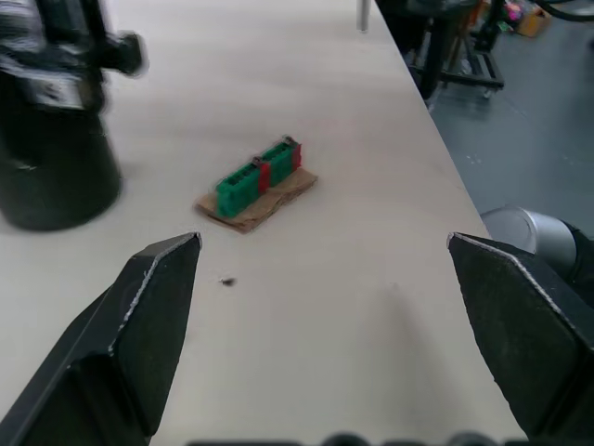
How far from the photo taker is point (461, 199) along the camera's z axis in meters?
0.17

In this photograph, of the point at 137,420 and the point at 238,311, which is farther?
the point at 238,311

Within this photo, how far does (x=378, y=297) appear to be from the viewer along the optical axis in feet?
0.42

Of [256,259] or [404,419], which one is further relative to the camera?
[256,259]

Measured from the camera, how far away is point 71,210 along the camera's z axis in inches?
5.51

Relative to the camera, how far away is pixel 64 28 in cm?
10.4

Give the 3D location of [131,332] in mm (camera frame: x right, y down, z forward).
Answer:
(-28, 19, 63)

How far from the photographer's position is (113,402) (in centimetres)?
6.1

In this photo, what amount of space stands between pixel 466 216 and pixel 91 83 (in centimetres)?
15.3

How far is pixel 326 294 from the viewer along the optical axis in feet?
0.43

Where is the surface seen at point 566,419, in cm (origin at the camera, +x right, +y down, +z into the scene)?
(4.5, 3.3, 6.0)

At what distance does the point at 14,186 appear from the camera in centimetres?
12.6

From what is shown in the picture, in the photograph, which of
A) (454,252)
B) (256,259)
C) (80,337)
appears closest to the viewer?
(80,337)

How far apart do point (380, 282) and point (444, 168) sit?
88 mm

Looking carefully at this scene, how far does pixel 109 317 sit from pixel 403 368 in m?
0.09

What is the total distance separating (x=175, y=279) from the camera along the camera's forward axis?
3.31 inches

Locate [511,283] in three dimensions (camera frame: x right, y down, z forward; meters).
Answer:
(0.043, 0.013, 0.073)

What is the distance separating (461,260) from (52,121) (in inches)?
5.07

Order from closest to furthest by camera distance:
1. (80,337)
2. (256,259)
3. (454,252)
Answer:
(80,337) → (454,252) → (256,259)

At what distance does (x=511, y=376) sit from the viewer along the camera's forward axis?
0.239ft
